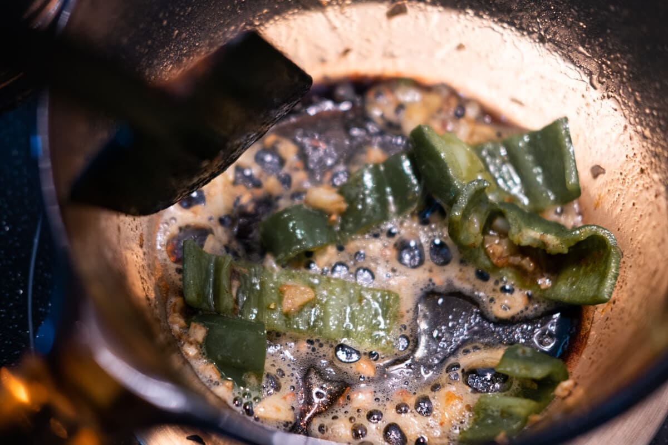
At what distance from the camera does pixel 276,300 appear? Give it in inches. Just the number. 9.9
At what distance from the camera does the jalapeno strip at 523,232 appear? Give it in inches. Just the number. 9.7
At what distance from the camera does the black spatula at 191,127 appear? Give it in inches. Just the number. 10.0
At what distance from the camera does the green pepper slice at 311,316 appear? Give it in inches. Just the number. 9.9
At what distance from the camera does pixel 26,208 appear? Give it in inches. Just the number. 10.5
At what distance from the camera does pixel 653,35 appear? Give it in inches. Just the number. 10.2
